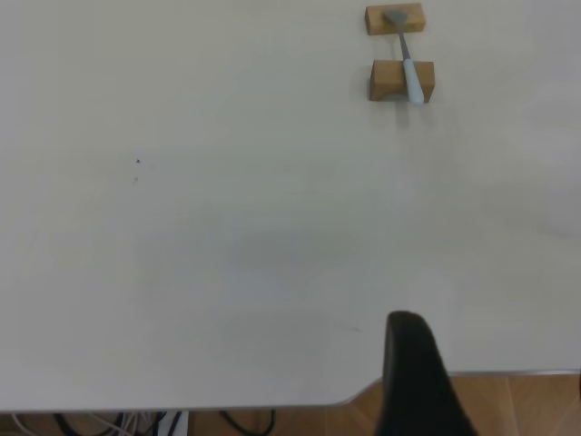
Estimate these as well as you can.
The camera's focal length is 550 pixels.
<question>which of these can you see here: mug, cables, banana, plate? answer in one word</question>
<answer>cables</answer>
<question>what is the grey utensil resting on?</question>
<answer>two brown blocks</answer>
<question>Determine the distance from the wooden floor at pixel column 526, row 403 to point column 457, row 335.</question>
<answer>105 centimetres</answer>
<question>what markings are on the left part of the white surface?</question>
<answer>small dark specks</answer>
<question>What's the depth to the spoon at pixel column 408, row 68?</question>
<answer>55 centimetres</answer>
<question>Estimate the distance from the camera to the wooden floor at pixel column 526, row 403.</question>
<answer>137 centimetres</answer>
